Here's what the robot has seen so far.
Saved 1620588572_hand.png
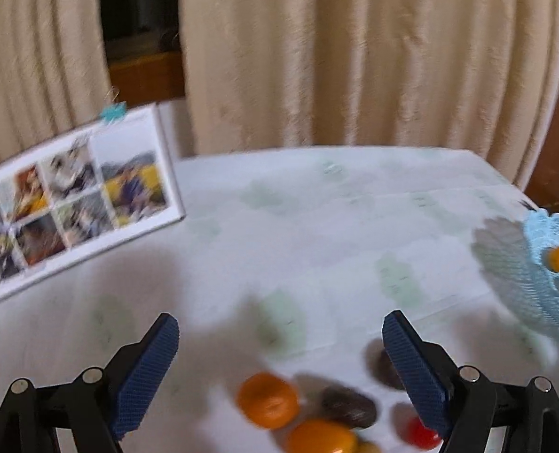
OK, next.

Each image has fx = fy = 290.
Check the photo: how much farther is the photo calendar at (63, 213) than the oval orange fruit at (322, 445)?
126 mm
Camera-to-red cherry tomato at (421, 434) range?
136 mm
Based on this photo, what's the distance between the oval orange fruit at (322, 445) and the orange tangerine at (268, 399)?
44 mm
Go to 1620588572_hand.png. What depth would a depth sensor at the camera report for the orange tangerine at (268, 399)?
151 mm
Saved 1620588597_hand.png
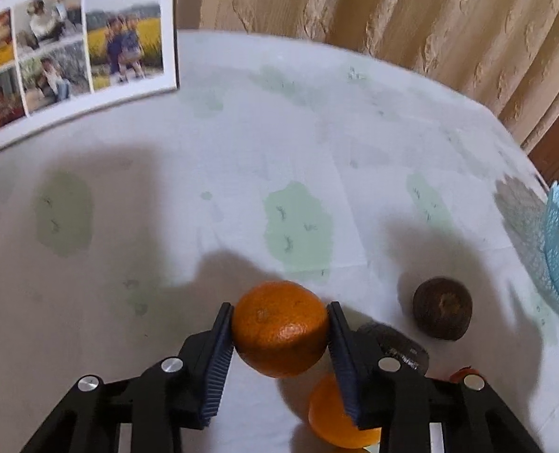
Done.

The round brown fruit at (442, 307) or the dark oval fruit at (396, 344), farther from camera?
the round brown fruit
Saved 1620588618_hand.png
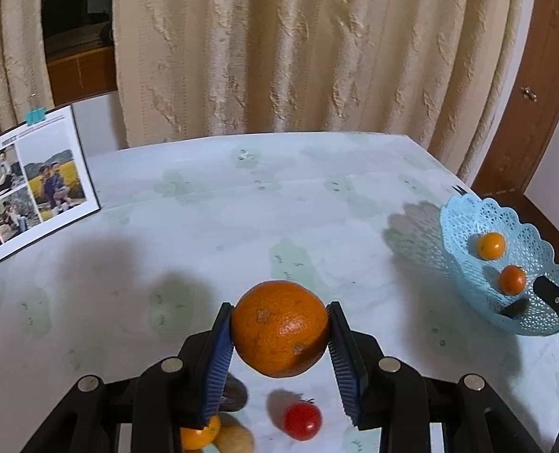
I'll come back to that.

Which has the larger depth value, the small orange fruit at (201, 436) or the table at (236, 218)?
the table
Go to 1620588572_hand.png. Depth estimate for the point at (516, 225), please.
337 mm
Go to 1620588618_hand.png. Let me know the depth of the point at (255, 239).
307 mm
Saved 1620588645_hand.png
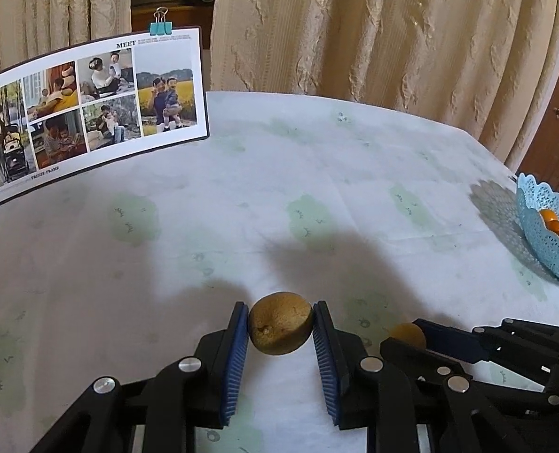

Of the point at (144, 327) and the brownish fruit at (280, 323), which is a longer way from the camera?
the point at (144, 327)
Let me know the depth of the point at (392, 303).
196 mm
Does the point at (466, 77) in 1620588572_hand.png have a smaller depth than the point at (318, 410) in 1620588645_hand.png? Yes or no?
no
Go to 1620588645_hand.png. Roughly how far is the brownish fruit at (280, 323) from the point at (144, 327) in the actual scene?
100 mm
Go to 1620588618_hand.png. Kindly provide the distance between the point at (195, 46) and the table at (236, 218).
397 mm
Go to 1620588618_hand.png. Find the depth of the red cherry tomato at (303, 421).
157 mm
